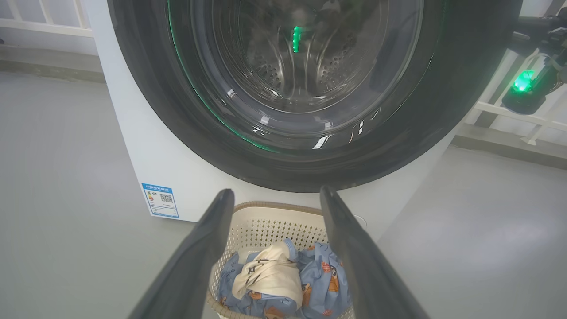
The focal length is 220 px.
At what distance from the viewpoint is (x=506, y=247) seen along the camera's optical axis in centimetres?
63.8

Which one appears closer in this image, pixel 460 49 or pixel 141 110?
pixel 460 49

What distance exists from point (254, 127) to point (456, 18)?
0.974 feet

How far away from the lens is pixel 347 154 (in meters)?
0.35

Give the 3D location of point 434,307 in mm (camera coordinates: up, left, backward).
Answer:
(-343, -341, -477)

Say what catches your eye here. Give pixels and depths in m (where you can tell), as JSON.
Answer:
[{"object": "door", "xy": [442, 111], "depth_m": 0.288}, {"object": "green light", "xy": [522, 80]}, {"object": "blue label sticker", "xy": [161, 200], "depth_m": 0.493}]

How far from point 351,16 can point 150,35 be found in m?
0.26

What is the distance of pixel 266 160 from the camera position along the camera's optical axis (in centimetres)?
37.0

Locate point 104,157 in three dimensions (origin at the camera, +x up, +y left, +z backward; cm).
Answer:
(-1.0, 56.7, -69.0)

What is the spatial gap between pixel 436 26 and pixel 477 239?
2.318ft

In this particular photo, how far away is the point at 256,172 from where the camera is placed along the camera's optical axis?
0.38m

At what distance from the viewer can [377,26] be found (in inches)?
11.27

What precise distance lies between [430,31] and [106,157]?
2.860ft

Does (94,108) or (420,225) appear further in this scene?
(94,108)

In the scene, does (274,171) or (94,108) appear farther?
(94,108)

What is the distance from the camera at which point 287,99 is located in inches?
15.01

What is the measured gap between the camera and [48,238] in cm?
46.7

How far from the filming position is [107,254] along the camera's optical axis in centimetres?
46.4
